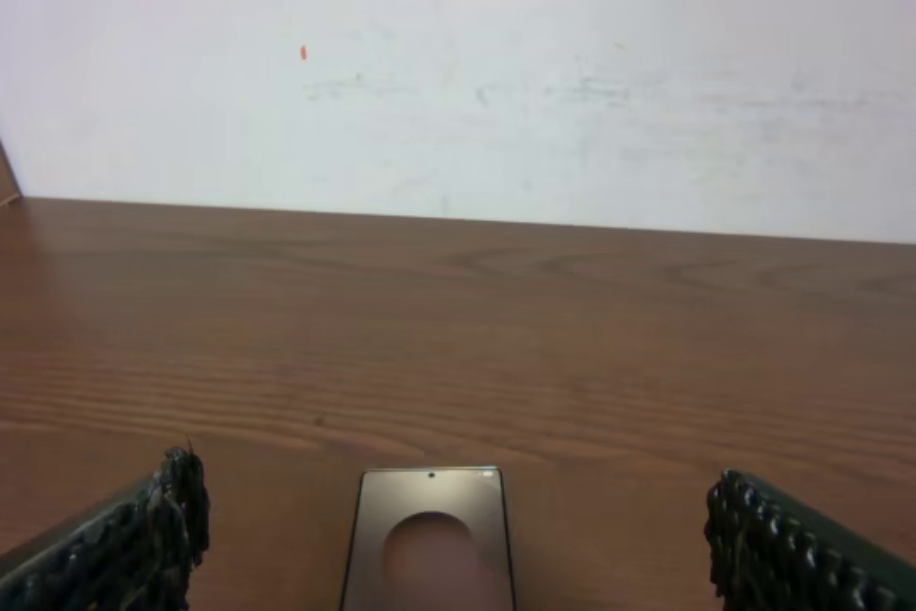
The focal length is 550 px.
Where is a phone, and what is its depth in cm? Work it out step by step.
Position in the image: (428, 552)
Edge pixels: (351, 538), (508, 538)
Size in the image = 508 - 351 = 157 px
Real size ~ 7.8 cm
Depth = focal length * real size / size in the image = 550 * 7.8 / 157 = 27.3 cm
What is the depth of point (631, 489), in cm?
30.5
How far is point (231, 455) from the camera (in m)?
0.316
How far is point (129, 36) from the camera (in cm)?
53.6
